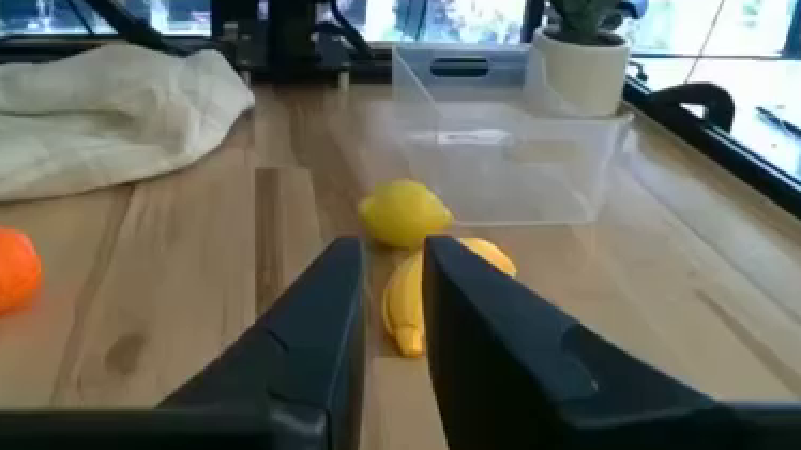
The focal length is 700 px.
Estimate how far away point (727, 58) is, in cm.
346.6
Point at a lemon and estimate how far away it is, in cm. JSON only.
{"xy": [405, 215], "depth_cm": 43.4}
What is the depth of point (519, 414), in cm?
6.5
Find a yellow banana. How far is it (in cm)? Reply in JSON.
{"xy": [401, 301], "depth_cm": 36.7}
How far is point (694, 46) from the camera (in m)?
3.357
